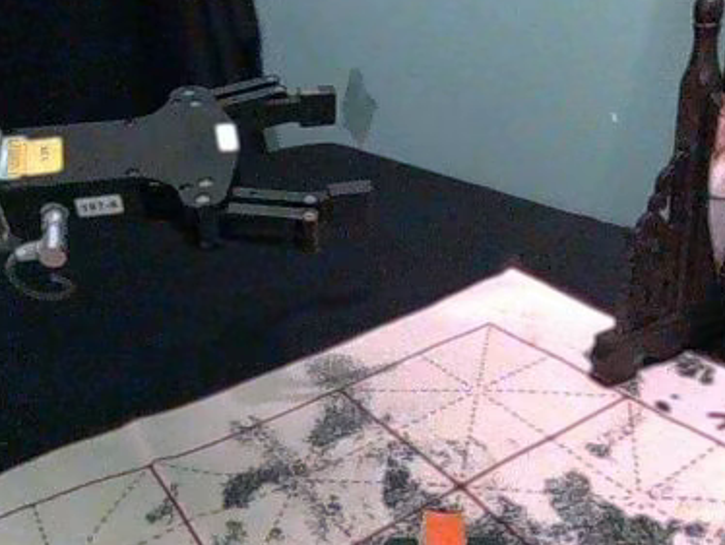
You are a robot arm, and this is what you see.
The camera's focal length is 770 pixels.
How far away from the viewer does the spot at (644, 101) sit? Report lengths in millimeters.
499mm.
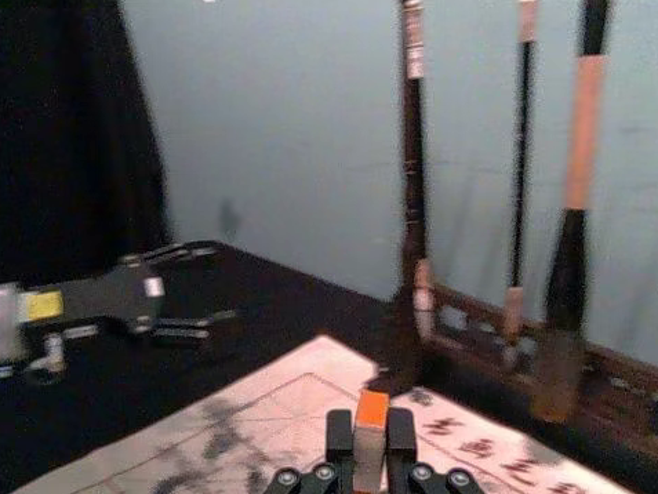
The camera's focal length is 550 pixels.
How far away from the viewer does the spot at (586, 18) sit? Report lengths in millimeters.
271mm.
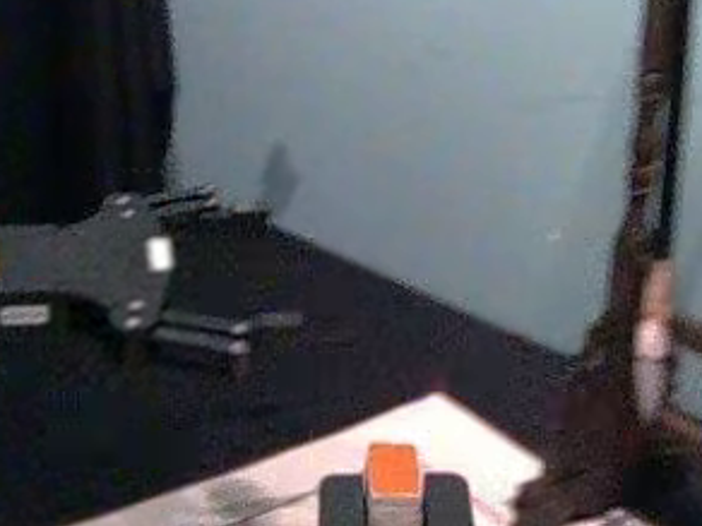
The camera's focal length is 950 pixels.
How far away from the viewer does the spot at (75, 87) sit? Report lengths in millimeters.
965mm.
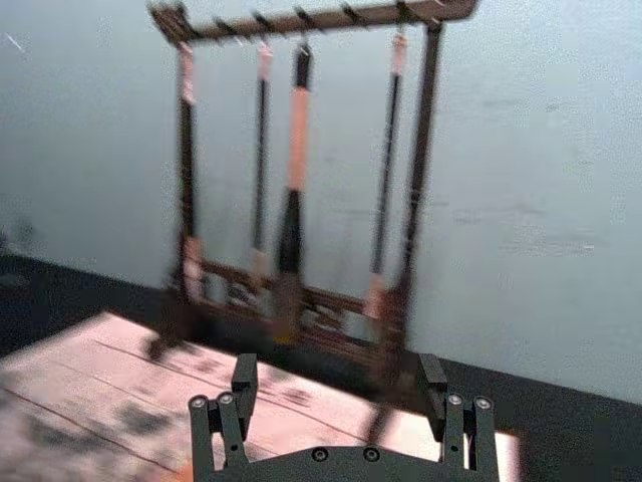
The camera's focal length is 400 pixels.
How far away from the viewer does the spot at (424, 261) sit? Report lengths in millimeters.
455mm.
